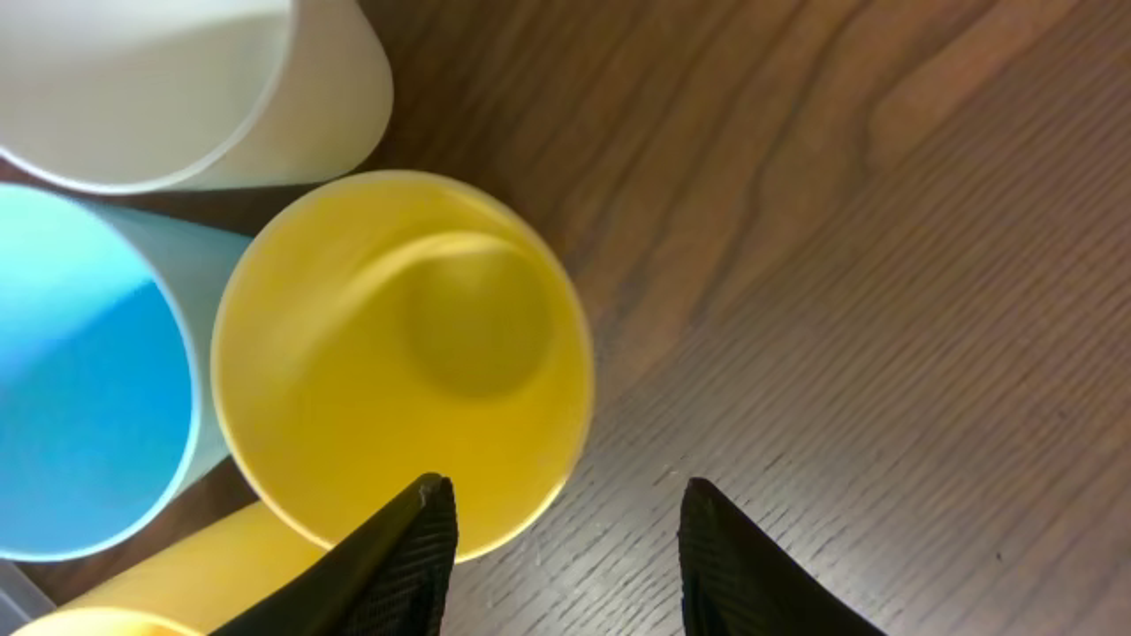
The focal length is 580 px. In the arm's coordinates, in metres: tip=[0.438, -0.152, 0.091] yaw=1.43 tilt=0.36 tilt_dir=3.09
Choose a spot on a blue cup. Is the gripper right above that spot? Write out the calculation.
Blue cup: at (115, 272)
Going straight down, the gripper lands at: (563, 484)
Offset right in the picture ≈ -0.124 m
Offset up in the picture ≈ 0.042 m
Picture right, in the arm's axes = (cos(yaw), sin(yaw)) = (cos(1.43), sin(1.43)) = (0.140, 0.990)
Picture up, in the arm's axes = (-sin(yaw), cos(yaw)) = (-0.990, 0.140)
Move = offset right * picture right + offset up * picture up = -0.124 * (0.140, 0.990) + 0.042 * (-0.990, 0.140) = (-0.059, -0.117) m
Goal = tip + move = (0.438, -0.152) + (-0.059, -0.117) = (0.379, -0.269) m
Length of the move = sqrt((-0.059)^2 + (-0.117)^2) = 0.131 m
Lined up (within 0.02 m)? 0.131 >= 0.02, so no
